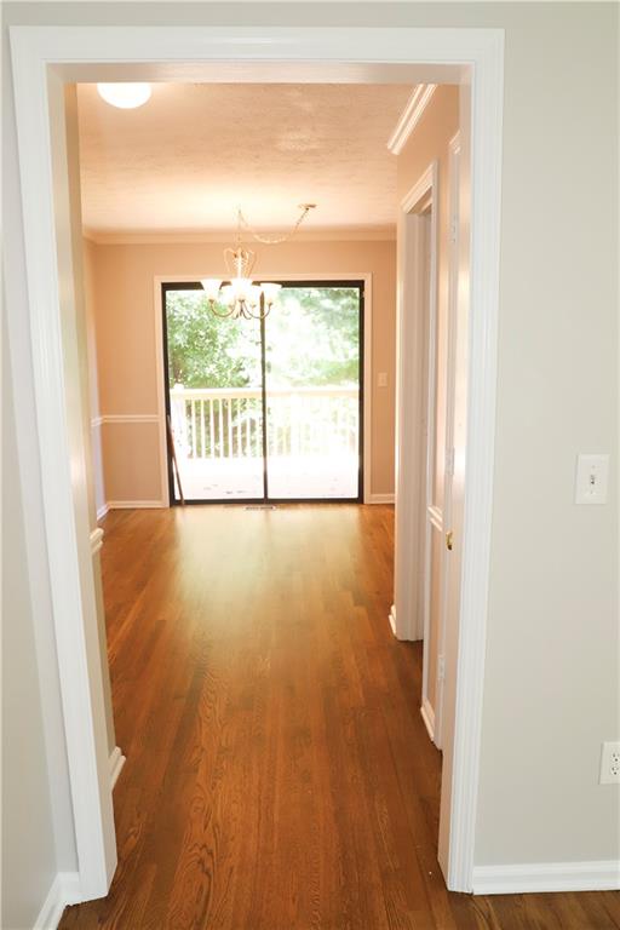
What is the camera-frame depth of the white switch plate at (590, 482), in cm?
173.3
